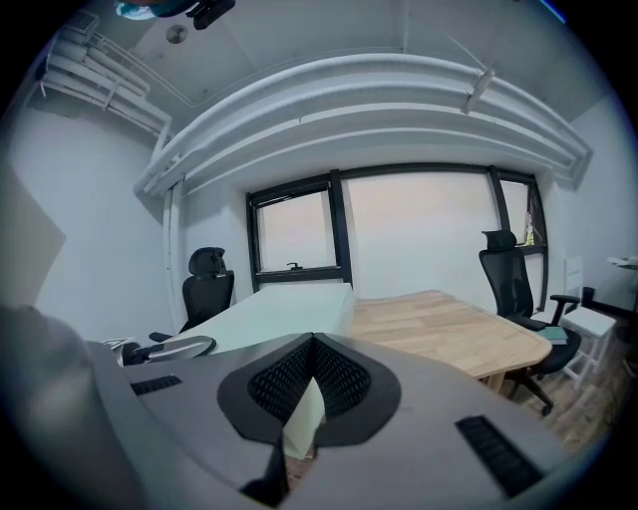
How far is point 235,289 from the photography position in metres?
1.134

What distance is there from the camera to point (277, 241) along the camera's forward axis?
134.7 cm

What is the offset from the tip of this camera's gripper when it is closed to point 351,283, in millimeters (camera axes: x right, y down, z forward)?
(265, 140, 1038)

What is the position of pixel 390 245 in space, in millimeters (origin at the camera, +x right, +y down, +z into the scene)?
(572, -104, 1126)

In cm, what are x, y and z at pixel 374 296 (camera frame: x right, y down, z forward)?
(45.4, 30.6, 115.9)

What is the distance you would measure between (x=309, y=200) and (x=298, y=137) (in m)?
0.516

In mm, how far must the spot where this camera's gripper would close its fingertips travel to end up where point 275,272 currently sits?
1276

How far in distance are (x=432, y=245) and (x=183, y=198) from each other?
241.6 centimetres

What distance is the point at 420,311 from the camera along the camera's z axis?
0.558m

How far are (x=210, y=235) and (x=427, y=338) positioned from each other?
1617 millimetres

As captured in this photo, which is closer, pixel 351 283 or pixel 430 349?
pixel 430 349

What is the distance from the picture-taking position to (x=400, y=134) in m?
0.827

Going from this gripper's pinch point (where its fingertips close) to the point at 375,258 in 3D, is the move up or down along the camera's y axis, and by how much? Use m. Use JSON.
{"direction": "up", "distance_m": 0.054}

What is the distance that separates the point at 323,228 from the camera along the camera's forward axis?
1250mm

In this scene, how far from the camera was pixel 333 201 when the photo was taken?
1179mm

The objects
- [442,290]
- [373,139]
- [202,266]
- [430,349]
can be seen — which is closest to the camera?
[430,349]

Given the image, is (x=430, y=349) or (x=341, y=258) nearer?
(x=430, y=349)

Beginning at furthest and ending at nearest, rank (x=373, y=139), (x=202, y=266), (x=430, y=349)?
(x=373, y=139) → (x=202, y=266) → (x=430, y=349)

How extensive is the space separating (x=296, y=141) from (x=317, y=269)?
3.389ft

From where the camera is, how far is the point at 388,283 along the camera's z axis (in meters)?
1.134

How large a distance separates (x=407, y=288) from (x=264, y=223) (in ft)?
4.529

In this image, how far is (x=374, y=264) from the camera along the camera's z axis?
3.795ft

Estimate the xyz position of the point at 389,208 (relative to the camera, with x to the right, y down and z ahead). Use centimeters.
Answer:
(57.6, -40.6, 112.3)

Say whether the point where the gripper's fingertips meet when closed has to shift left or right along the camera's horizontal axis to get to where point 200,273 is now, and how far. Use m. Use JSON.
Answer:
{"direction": "left", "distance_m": 0.664}

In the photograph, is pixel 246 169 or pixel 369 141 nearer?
pixel 369 141

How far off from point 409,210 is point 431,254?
1.305ft

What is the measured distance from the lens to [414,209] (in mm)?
1076
